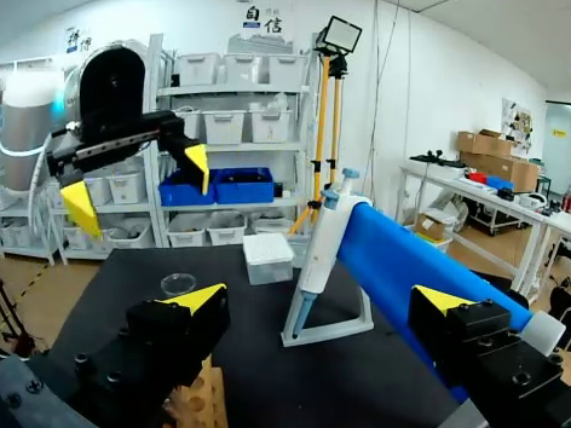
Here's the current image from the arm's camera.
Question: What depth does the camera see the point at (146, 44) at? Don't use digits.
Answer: One hundred seventy-three centimetres

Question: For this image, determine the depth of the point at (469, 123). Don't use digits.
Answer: Two hundred sixty-two centimetres

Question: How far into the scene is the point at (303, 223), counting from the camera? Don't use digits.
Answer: Two hundred six centimetres

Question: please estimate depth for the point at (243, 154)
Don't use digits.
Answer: Two hundred twenty-seven centimetres

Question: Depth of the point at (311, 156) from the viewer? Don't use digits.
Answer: One hundred eighty-one centimetres

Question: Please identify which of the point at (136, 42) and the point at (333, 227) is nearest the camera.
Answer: The point at (333, 227)

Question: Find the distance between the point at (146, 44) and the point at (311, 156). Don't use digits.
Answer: One hundred ninety centimetres

